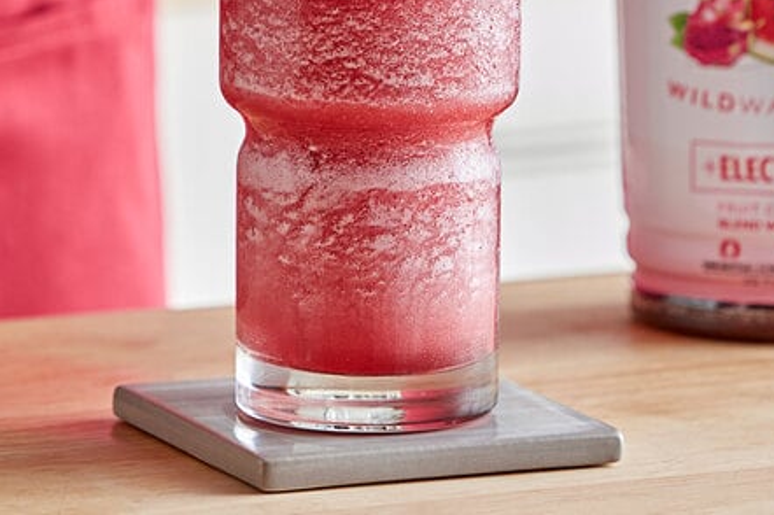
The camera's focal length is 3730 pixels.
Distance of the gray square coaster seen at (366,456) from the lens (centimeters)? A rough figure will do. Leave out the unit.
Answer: 91
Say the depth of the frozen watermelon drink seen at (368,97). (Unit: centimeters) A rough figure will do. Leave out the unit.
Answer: 92
